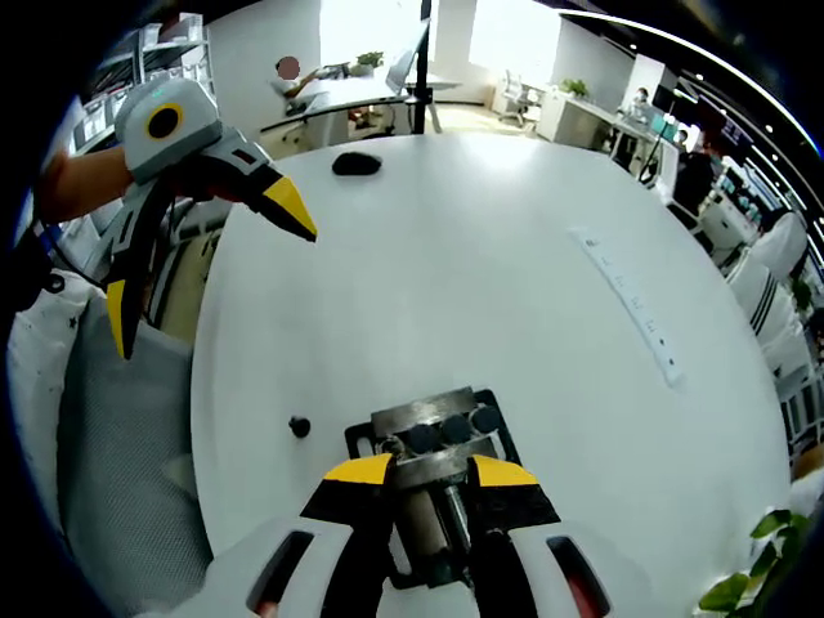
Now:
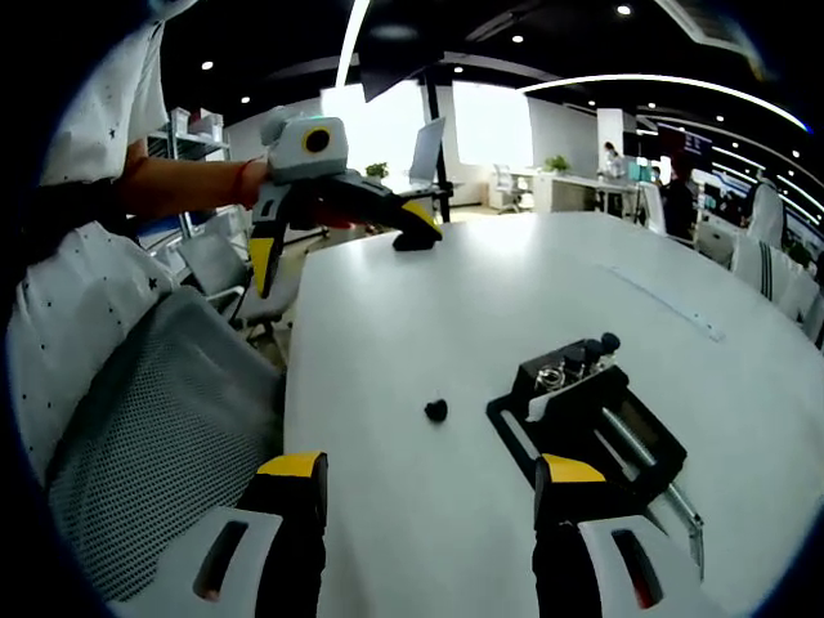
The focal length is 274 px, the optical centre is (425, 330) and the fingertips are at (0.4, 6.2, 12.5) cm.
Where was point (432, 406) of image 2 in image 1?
[295, 422]
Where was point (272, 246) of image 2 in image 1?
[124, 292]
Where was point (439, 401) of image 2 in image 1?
[302, 419]
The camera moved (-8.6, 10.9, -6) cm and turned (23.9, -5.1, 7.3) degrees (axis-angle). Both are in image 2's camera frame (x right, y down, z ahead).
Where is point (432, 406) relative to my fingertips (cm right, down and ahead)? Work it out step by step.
Match in image 1: (295, 422)
Lens distortion: too large to triangulate
Depth by eye ≈ 22.1 cm
Right of the camera ≈ 0.6 cm
Down from the camera ≈ 6.3 cm
From the fingertips = (right, down, depth) - fingertips = (0.6, 6.3, 22.1) - (0.4, 6.2, 12.5) = (0.2, 0.1, 9.6) cm
Is that point where the fingertips would close? no
